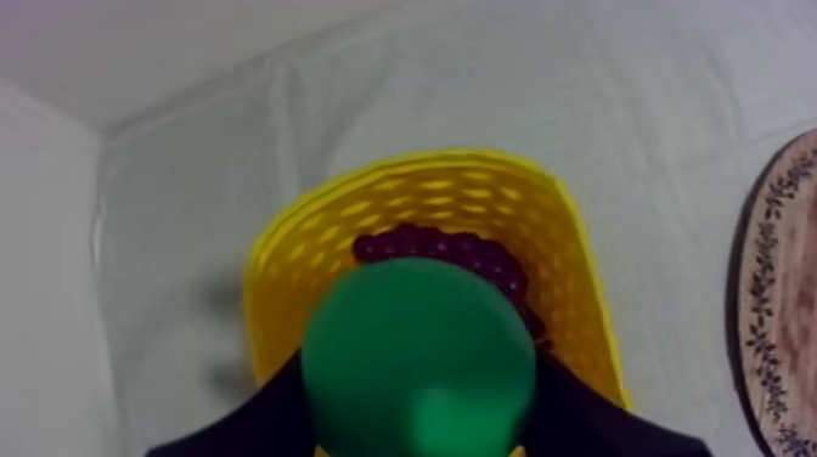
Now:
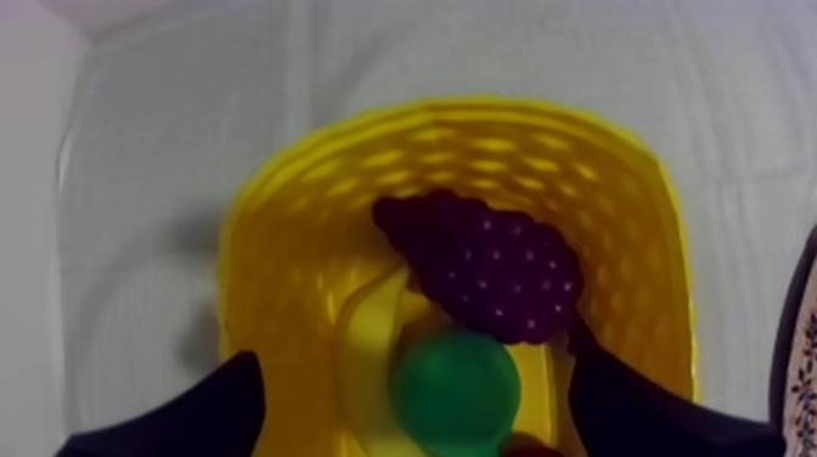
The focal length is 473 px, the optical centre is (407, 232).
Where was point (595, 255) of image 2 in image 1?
[534, 257]
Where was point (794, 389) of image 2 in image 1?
[749, 343]
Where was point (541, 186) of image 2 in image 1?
[484, 209]
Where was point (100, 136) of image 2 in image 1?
[126, 216]
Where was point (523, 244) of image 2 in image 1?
[472, 258]
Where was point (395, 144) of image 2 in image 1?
[363, 195]
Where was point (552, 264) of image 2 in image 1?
[498, 269]
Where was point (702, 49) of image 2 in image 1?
[619, 64]
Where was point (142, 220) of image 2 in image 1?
[174, 281]
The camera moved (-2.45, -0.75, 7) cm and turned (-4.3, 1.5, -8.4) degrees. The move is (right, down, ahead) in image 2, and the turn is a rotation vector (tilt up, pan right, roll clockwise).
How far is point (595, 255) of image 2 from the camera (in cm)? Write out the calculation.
Match in image 1: (534, 257)
Lens distortion: too large to triangulate
Depth by eye ≈ 23.2 cm
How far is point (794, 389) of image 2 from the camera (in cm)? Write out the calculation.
Match in image 1: (749, 343)
Lens distortion: too large to triangulate
Depth by eye ≈ 22.7 cm
